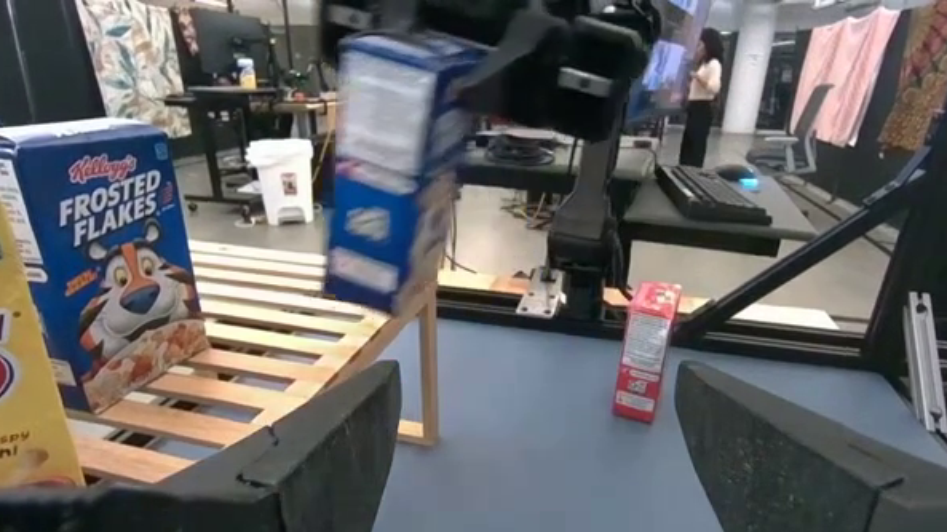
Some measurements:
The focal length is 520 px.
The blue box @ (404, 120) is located 14 centimetres from the end effector's fingertips.
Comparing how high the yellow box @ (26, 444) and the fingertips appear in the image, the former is lower.
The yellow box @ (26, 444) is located 15 centimetres from the end effector's fingertips.
